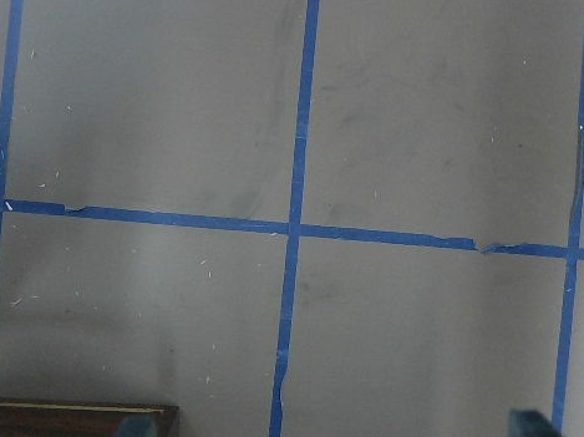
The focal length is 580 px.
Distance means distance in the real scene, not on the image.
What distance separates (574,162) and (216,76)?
0.311 metres

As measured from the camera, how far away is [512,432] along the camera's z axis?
142 mm

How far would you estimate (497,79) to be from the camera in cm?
48.8

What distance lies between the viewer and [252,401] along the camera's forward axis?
0.481 m

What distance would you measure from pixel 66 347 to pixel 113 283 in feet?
0.216

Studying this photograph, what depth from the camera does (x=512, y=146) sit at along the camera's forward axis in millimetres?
490

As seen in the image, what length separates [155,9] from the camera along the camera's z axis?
0.473 m

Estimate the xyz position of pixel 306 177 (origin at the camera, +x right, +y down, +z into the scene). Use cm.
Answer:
(1.2, -3.4, 48.1)

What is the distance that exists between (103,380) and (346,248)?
228mm

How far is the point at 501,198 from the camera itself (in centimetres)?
49.0

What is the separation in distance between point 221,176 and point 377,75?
0.510 ft

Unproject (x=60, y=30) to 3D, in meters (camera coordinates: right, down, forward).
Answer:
(-0.189, -0.154, 0.469)

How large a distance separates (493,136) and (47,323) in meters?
0.402

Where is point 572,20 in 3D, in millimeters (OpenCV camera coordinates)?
(237, -168, 491)

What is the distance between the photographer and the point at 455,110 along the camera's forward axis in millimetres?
487

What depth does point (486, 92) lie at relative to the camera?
1.601 ft

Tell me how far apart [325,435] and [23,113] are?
36.4 cm

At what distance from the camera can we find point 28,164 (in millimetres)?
470
